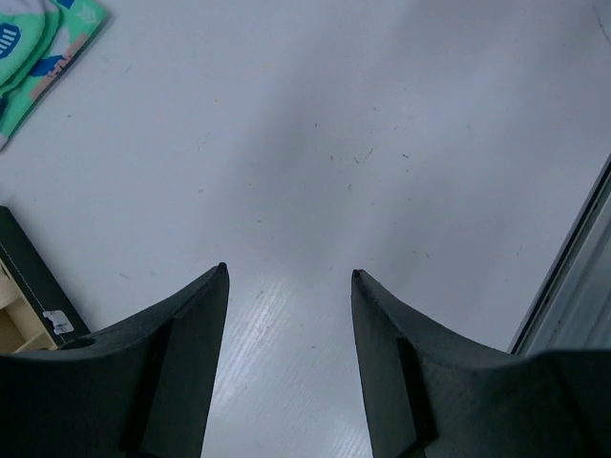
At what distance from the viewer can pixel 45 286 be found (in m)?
0.39

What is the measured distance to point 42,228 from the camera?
427 mm

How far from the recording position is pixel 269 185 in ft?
1.34

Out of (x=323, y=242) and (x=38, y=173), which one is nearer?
(x=323, y=242)

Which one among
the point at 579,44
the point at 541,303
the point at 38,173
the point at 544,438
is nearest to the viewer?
the point at 544,438

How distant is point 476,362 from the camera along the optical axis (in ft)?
0.20

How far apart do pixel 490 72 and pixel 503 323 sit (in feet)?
0.88

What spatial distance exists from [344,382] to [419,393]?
332mm

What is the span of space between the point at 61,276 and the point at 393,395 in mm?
446

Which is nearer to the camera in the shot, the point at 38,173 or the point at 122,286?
the point at 122,286

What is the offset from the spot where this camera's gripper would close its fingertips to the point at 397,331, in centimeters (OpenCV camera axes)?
(2.7, 0.5, -6.5)

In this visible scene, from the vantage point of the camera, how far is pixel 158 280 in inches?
15.94

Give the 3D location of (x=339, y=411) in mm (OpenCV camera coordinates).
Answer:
(35, 178, 367)

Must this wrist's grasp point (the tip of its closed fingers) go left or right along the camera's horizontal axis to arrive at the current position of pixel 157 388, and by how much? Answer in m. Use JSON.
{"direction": "left", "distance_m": 0.025}

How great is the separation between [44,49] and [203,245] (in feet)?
1.00

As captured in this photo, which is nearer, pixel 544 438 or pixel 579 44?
pixel 544 438

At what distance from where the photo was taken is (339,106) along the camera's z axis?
1.362 ft

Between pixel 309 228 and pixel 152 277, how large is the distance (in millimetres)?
180

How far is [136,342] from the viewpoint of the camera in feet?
0.25

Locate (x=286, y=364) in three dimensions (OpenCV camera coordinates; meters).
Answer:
(-0.017, 0.136, 0.379)

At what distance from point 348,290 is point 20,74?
1.483 feet

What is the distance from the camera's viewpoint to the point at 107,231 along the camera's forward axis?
1.375 feet

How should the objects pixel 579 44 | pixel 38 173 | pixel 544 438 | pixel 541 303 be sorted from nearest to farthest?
pixel 544 438 → pixel 541 303 → pixel 579 44 → pixel 38 173

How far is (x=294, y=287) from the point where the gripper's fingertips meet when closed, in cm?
24.4

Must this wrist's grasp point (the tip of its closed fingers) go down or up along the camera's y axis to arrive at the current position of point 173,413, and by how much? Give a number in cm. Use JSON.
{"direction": "down", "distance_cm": 2.5}

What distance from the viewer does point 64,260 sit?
16.48 inches

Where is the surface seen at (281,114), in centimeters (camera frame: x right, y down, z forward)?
(-2.6, -13.1, 42.0)
